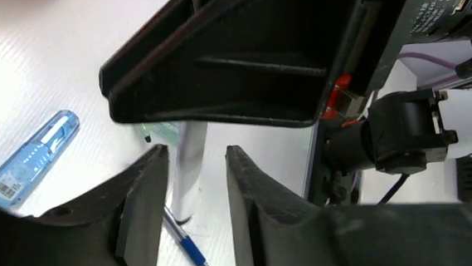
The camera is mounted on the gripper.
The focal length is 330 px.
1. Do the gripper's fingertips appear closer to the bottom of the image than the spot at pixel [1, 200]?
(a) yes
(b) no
(b)
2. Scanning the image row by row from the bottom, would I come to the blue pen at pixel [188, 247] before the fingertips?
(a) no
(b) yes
(b)
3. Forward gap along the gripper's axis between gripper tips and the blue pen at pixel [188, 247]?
1.2 cm.
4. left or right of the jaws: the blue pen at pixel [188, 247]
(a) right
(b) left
(b)
